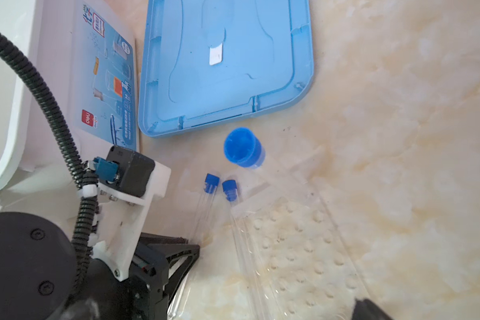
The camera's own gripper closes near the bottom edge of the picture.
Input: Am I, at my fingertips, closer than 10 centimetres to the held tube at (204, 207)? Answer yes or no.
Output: no
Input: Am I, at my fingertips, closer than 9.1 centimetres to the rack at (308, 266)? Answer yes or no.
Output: no
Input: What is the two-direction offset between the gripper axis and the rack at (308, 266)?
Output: 8.3 centimetres to the right, 10.4 centimetres down
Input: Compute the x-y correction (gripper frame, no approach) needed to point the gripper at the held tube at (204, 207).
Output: 1.6 centimetres to the left, 10.0 centimetres down
